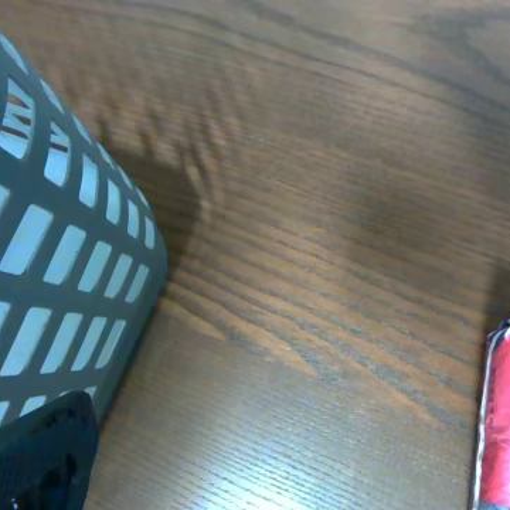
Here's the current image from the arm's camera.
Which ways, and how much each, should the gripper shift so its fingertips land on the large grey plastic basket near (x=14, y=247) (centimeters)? 9.9 cm to the left, 0.9 cm up, 6.5 cm forward.
